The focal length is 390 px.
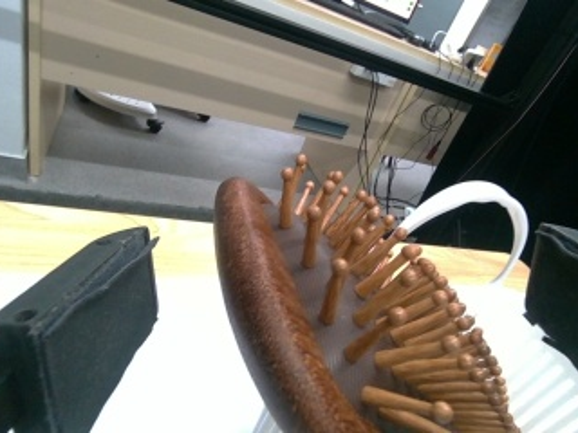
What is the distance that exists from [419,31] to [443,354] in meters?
1.72

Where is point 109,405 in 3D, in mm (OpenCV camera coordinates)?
(-88, 93, 194)

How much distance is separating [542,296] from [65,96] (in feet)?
6.48

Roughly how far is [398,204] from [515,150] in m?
0.60

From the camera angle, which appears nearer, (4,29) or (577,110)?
(4,29)

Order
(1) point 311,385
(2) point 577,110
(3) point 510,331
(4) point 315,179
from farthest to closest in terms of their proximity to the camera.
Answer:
(4) point 315,179 > (2) point 577,110 > (3) point 510,331 > (1) point 311,385

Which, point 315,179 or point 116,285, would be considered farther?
point 315,179

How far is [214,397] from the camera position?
0.705 feet

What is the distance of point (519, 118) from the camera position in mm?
1175

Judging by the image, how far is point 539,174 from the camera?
130.4 centimetres

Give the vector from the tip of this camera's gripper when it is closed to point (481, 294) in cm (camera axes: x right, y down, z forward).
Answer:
(9.4, 3.6, 10.1)

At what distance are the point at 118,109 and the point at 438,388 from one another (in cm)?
182.3

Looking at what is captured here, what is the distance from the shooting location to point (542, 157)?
49.89 inches

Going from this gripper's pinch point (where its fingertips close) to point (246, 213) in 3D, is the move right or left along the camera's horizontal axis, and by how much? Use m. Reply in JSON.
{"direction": "left", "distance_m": 0.021}

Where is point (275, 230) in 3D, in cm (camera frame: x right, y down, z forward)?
(-0.3, 0.3, 8.2)

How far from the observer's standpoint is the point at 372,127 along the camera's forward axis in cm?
149.8

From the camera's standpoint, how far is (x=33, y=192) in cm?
118.1

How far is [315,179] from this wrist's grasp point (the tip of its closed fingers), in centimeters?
184.3

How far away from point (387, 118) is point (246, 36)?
617mm

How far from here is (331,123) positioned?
1.46 metres

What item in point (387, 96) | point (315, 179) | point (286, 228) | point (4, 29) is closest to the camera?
point (286, 228)

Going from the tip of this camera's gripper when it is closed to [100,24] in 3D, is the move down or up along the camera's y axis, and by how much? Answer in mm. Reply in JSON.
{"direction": "up", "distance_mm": 524}

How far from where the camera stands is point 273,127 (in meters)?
1.41

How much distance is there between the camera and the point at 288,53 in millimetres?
1231

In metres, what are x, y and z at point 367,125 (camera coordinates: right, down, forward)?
(0.301, -0.348, 1.485)

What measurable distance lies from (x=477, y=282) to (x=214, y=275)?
1.021 ft

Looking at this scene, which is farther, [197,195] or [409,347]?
[197,195]
